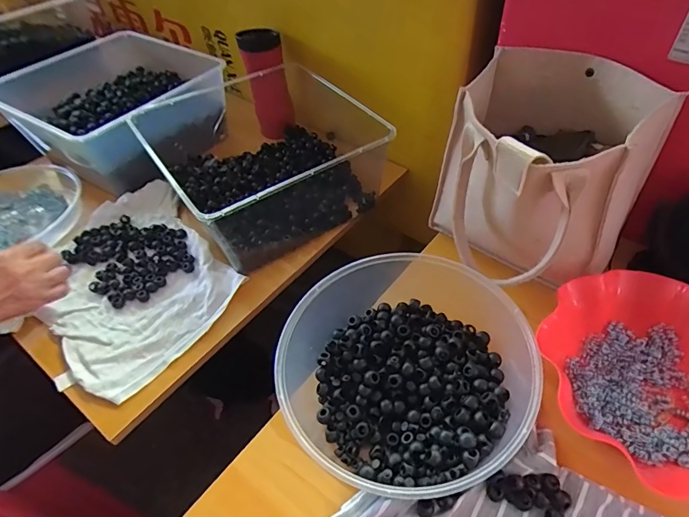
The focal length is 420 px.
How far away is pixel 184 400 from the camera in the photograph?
2.726ft

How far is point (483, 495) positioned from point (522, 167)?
30.1 centimetres

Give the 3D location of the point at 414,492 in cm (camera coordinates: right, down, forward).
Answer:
(5.1, 16.9, 29.9)

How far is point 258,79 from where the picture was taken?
0.757m

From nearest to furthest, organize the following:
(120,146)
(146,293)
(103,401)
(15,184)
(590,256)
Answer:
1. (590,256)
2. (103,401)
3. (146,293)
4. (120,146)
5. (15,184)

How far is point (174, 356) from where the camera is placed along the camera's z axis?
0.551 meters

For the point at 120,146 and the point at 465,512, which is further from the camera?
the point at 120,146

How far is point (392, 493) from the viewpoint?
299 millimetres

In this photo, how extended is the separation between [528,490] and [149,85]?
2.912 feet

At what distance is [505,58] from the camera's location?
489 millimetres

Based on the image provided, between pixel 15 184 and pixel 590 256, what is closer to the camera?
pixel 590 256

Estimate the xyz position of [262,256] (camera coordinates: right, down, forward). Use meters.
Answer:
(-0.115, -0.003, 0.619)

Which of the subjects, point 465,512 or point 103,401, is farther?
point 103,401

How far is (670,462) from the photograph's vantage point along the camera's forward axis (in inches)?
14.04

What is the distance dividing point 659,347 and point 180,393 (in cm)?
77.4

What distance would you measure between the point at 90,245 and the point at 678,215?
2.674ft

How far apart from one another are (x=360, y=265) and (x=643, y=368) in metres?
0.328

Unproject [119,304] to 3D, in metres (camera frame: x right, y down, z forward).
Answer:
(-0.305, 0.064, 0.604)

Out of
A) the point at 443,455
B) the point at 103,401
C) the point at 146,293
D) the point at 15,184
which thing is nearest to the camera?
the point at 443,455

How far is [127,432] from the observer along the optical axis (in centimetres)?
50.4

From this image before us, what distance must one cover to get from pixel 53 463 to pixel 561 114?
88.3 cm

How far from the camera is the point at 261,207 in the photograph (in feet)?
2.186

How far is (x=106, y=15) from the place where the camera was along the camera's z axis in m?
1.160
